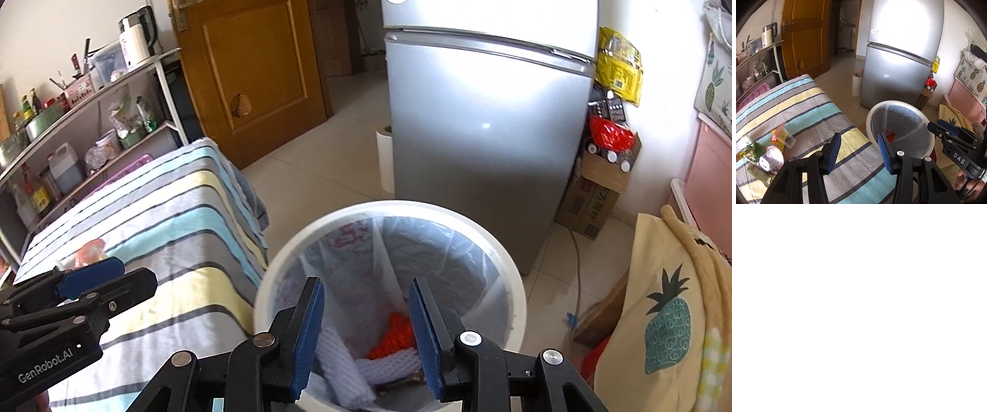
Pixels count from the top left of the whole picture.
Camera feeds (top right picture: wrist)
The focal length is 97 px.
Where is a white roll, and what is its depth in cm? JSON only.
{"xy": [857, 84], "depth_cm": 100.8}
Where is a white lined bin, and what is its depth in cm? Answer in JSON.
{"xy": [868, 120], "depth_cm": 27.7}
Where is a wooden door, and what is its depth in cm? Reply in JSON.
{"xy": [805, 39], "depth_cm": 84.5}
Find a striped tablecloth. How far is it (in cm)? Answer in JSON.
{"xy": [803, 110], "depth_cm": 22.7}
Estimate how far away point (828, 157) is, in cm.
7.2
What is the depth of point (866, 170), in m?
0.144
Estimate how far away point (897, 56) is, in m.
0.531
